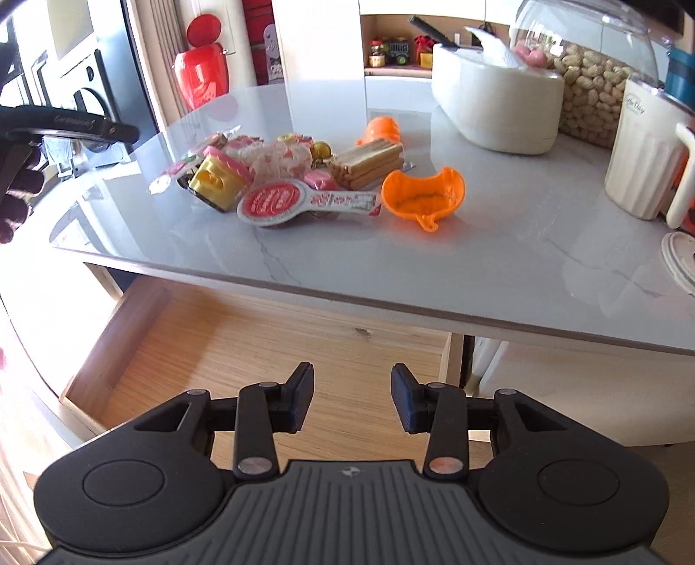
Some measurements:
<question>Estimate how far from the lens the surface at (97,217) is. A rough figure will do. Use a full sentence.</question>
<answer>Seen from the camera, the surface at (97,217) lies at a depth of 33 cm.</answer>
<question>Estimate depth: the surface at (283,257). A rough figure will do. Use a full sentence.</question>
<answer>By my estimate, the surface at (283,257) is 23 cm from the camera.</answer>
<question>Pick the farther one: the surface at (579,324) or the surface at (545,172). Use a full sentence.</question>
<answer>Between the surface at (579,324) and the surface at (545,172), the greater distance from the camera belongs to the surface at (545,172).</answer>
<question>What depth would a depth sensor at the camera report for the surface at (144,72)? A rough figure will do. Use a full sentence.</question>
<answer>In this image, the depth of the surface at (144,72) is roughly 104 cm.</answer>
